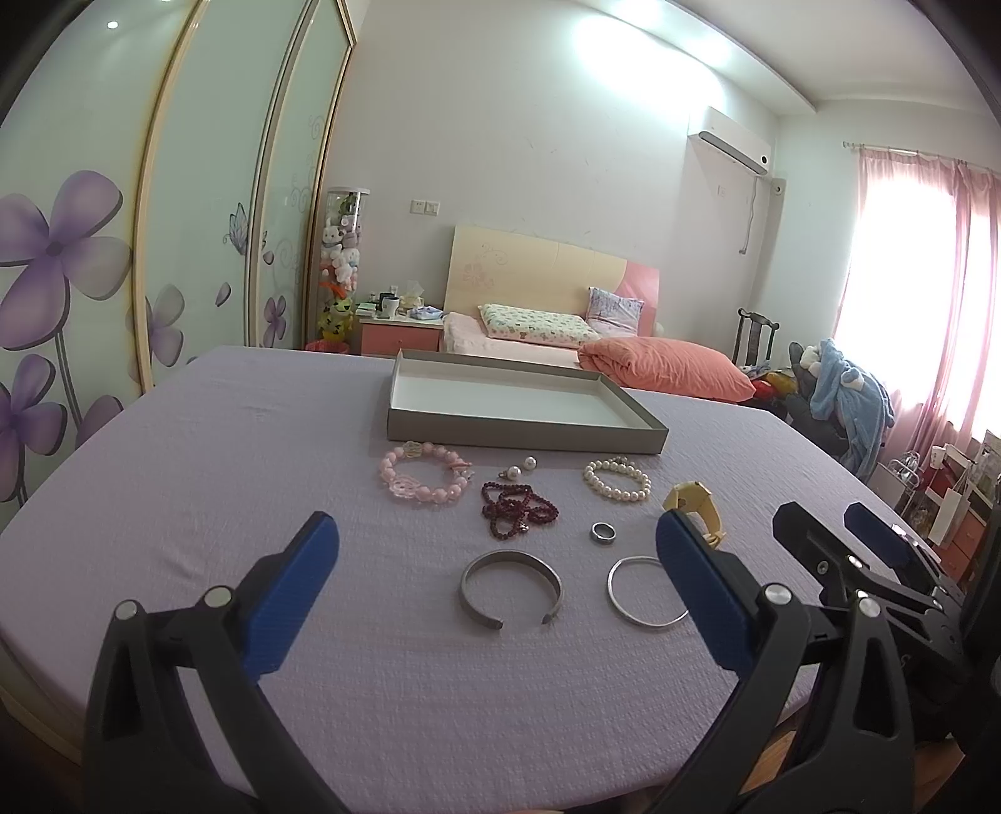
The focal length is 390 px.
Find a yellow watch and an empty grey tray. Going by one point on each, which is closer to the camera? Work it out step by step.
Yellow watch: pixel (698, 508), depth ≈ 33.4 cm
Empty grey tray: pixel (520, 432), depth ≈ 39.7 cm
Comparison: 33.4 < 39.7
Answer: yellow watch
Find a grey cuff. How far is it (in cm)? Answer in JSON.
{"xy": [510, 586], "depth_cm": 23.6}
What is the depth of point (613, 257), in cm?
241.1
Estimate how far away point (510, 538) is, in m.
0.281
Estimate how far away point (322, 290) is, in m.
2.000
